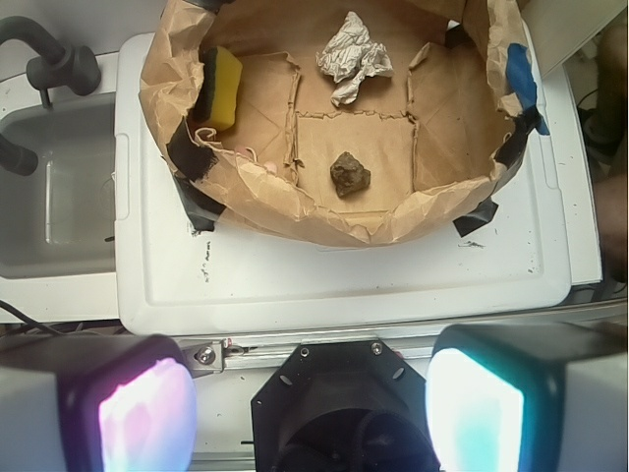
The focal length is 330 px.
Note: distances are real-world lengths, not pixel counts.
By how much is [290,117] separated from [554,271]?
0.272m

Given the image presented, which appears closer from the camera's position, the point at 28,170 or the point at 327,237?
the point at 327,237

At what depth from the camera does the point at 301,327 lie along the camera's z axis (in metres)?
0.279

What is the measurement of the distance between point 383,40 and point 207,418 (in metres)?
0.381

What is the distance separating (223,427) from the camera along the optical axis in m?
0.279

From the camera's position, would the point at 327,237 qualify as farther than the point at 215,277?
No

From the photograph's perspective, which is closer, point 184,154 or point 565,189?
point 184,154

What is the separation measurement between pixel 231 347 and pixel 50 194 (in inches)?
11.49

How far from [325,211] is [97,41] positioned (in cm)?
32.6

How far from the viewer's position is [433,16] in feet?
0.901

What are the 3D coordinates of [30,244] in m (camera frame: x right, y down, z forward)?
(-0.306, 0.004, 0.348)

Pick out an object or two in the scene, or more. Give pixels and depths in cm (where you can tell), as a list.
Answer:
- pale sink basin [53, 207]: 36.4 cm
- black base mount [338, 408]

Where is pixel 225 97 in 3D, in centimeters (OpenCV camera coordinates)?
(-6.1, -11.9, 26.7)

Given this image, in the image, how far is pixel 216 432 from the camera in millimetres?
279

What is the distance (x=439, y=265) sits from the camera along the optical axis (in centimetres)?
27.8

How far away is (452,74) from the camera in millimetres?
286

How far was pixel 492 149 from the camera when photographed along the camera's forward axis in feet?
0.858

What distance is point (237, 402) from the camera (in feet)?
0.918
